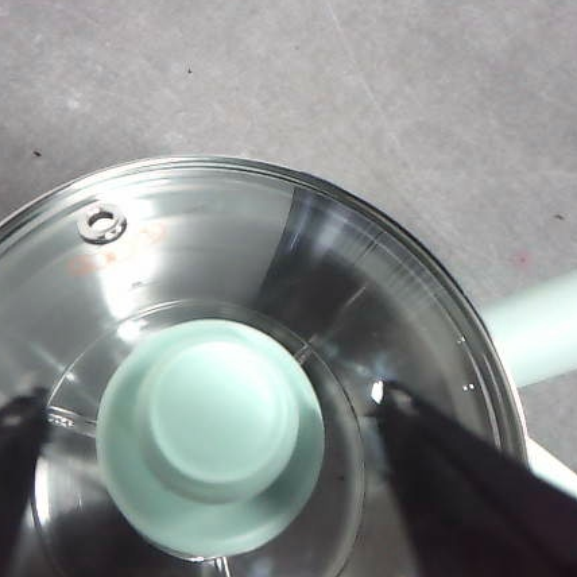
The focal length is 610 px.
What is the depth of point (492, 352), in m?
0.163
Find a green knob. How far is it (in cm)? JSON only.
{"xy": [212, 437], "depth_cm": 11.2}
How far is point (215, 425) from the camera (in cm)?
11.2
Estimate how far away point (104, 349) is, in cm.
17.6
